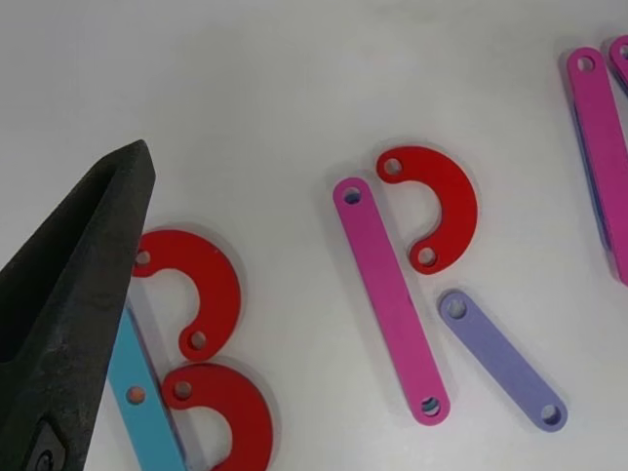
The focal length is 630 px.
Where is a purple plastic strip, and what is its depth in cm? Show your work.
Location: (524, 385)
Opposite edges: (444, 296), (561, 427)
Apparent span = sqrt((561 - 444)^2 + (427 - 296)^2) = 176 px
Physical span: about 9.0 cm
Distance from the camera = focal length * physical span / apparent span = 630 * 9.0 / 176 = 32.2 cm
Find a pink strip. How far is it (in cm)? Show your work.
Location: (354, 200)
Opposite edges: (346, 178), (436, 424)
Apparent span = sqrt((436 - 346)^2 + (424 - 178)^2) = 262 px
Physical span: about 13.1 cm
Distance from the camera = focal length * physical span / apparent span = 630 * 13.1 / 262 = 31.5 cm
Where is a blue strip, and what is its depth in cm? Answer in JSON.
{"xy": [155, 444], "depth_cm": 30.4}
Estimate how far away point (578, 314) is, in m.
0.330
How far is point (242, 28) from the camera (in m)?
0.346
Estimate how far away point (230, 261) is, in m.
0.328
